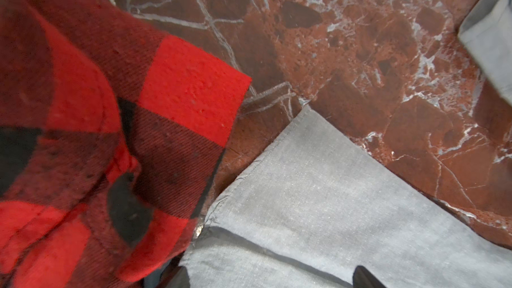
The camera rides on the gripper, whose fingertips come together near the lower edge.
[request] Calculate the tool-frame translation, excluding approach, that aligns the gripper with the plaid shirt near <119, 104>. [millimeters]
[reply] The sideways and vertical offset from the gripper's axis to the plaid shirt near <119, 104> is 60 millimeters to the left and 75 millimeters up.
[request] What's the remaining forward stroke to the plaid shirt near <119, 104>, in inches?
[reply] Counting only the direction the gripper points, the plaid shirt near <119, 104> is ahead of the jaw tips by 0.7 inches.
